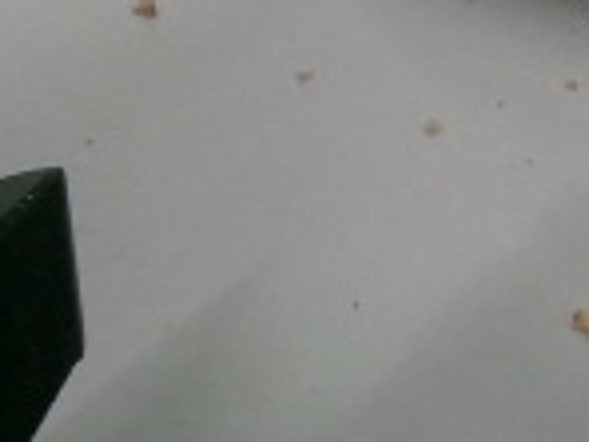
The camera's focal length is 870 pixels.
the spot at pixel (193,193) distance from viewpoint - 14 cm
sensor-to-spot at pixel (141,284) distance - 13 cm
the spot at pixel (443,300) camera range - 13 cm
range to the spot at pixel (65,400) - 12 cm
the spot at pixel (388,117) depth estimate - 14 cm
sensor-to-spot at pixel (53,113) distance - 15 cm
